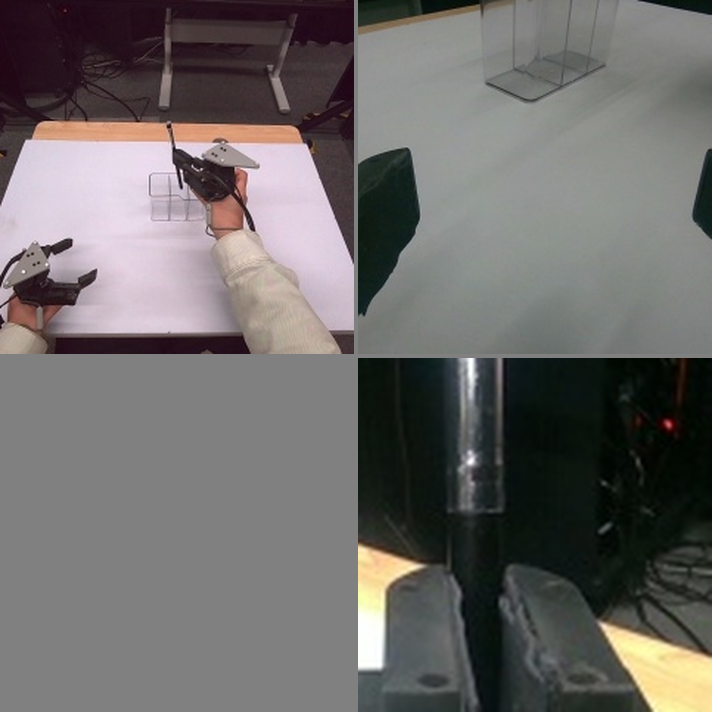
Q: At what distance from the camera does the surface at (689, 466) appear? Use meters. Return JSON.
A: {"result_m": 2.07}
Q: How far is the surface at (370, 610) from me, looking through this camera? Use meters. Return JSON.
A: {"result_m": 0.50}
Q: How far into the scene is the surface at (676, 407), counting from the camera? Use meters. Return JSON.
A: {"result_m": 2.01}
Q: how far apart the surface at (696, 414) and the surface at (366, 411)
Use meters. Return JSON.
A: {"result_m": 0.97}
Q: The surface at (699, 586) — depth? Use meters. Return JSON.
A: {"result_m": 1.91}
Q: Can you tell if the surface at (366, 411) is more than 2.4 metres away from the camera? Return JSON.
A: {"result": false}
